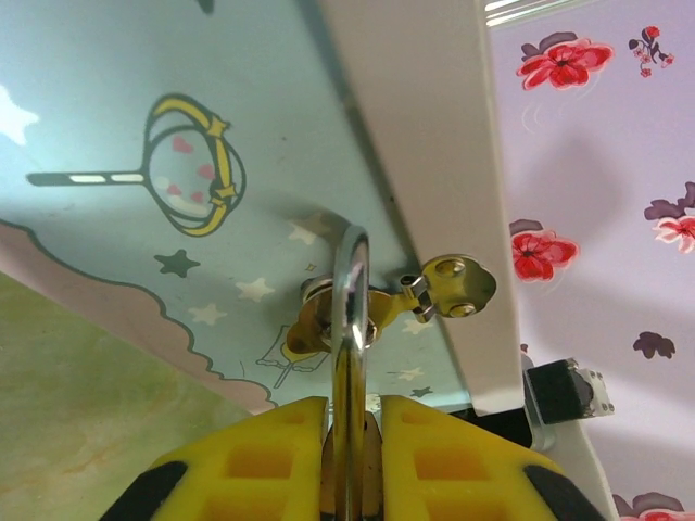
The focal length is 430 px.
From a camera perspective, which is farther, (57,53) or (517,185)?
(517,185)

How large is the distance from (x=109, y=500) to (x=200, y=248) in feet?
0.241

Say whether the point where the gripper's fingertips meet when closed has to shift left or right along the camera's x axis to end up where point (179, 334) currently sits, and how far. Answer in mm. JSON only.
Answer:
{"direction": "left", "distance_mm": 42}

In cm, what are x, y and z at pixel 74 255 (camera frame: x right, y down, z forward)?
(-5.2, -0.1, 8.0)

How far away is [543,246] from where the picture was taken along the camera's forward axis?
0.576m

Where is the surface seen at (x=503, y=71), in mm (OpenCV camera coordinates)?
(231, -281, 629)

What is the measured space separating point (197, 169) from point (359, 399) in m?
0.048

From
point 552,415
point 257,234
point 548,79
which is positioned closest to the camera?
point 257,234

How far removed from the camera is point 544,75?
608 millimetres

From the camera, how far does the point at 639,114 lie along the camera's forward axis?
1.833ft

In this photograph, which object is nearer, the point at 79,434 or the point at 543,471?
the point at 543,471

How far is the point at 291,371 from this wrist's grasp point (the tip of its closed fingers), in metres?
0.028

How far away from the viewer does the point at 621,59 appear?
1.887 ft

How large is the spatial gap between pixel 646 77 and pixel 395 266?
66.3 centimetres

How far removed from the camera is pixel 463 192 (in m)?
0.069

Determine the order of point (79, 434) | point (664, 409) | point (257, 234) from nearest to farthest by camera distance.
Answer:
point (257, 234) → point (79, 434) → point (664, 409)

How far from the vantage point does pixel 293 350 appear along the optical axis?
10.6 centimetres

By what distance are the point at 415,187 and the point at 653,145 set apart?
631mm

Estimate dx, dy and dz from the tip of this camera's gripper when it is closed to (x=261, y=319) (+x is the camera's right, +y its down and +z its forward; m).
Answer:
(-0.021, -0.016, 0.004)

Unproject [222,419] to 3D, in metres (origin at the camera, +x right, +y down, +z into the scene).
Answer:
(-0.044, 0.056, 0.149)

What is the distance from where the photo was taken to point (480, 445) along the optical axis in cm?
7.0

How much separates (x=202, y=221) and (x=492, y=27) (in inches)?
27.96

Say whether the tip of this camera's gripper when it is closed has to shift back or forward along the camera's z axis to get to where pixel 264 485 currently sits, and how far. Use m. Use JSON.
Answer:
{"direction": "back", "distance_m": 0.037}

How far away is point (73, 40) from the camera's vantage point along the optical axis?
0.051m

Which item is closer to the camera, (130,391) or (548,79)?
(130,391)

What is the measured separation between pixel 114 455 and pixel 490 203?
10.9 centimetres

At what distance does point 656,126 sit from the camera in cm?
55.0
